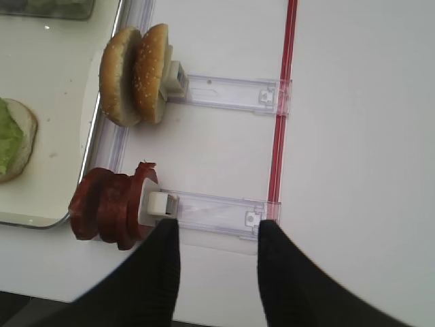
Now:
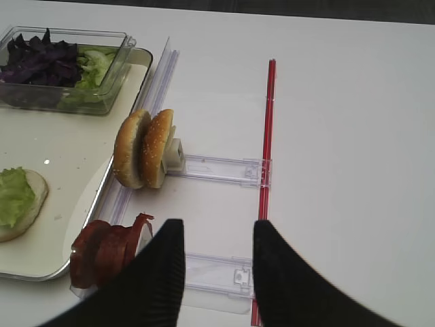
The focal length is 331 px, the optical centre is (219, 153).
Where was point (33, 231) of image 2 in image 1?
[30, 171]
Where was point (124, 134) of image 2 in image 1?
[107, 70]
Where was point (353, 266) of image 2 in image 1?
[373, 206]
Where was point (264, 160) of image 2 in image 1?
[282, 80]
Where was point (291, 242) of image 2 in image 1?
[307, 181]
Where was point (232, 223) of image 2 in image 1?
[243, 160]
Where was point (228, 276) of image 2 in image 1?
[239, 218]
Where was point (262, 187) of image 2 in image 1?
[279, 115]
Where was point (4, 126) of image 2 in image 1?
out of view
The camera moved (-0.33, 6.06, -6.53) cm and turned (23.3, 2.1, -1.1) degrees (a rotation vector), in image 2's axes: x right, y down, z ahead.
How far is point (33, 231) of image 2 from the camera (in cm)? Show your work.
In image 1: (30, 171)
Lens distortion: small
Corrected for the turn = (30, 171) rotated by (-23.3, -2.1, 1.1) degrees = (-11, 315)
Shift in y = 315 - 231 = 84 px
Pixels from centre = 315 - 153 = 162 px
Depth = (focal length * move down - pixels from centre * move ahead) / shift = (331 * 6.06 - 162 * (-6.53)) / 84 = (2005.86 - (-1057.86)) / 84 = 3063.72 / 84 = 36.5 cm
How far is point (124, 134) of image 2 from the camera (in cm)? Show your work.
In image 1: (107, 70)
Lens distortion: small
Corrected for the turn = (107, 70) rotated by (-23.3, -2.1, 1.1) degrees = (96, 204)
Shift in y = 204 - 134 = 70 px
Pixels from centre = 204 - 153 = 51 px
Depth = (focal length * move down - pixels from centre * move ahead) / shift = (331 * 6.06 - 51 * (-6.53)) / 70 = (2005.86 - (-333.03)) / 70 = 2338.89 / 70 = 33.4 cm
